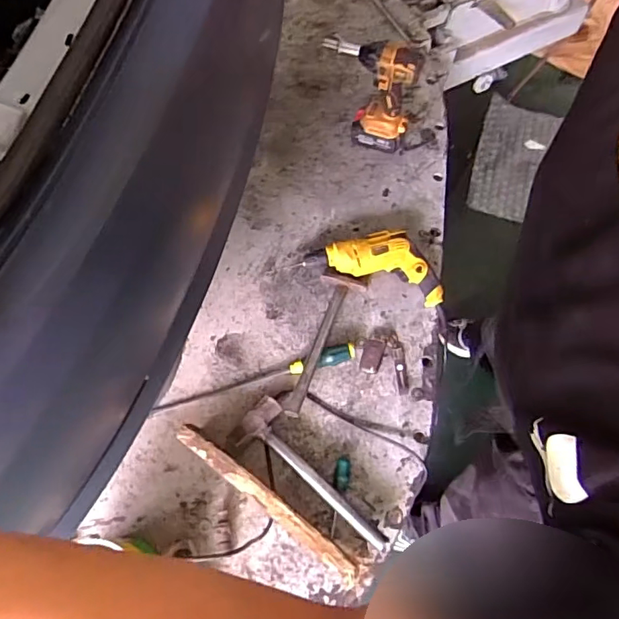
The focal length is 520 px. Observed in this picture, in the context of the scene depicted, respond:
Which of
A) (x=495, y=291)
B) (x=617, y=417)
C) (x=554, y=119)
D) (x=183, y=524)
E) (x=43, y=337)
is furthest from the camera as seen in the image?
(x=554, y=119)

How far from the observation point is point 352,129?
118.0cm

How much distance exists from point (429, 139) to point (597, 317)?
40.92 inches

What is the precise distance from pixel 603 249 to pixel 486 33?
1.442 metres

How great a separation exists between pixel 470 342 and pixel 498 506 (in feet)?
2.722

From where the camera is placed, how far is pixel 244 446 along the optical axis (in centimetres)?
93.2

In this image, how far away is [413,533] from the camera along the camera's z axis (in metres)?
1.288

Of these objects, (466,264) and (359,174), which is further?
(466,264)

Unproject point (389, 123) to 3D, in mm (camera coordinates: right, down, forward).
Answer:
(176, -407, 1136)

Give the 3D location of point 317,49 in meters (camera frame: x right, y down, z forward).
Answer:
(0.020, -0.663, 1.321)

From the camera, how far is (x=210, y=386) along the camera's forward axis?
0.987 m

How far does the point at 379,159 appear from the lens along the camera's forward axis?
1.189 meters

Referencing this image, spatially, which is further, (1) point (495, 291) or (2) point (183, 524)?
(1) point (495, 291)

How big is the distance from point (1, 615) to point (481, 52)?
1.674 metres

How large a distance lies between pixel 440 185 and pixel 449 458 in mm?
674

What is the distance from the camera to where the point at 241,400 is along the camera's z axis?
38.53 inches

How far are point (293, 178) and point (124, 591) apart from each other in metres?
1.021

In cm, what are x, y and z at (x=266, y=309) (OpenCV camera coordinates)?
(-8.6, 0.1, 105.2)

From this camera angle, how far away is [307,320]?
1041 millimetres

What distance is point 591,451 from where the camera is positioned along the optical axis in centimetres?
24.2

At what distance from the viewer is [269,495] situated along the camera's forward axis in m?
0.851

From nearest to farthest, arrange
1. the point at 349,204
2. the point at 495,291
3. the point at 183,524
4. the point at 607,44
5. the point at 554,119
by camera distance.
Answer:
the point at 607,44, the point at 183,524, the point at 349,204, the point at 495,291, the point at 554,119

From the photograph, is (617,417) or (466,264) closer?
(617,417)
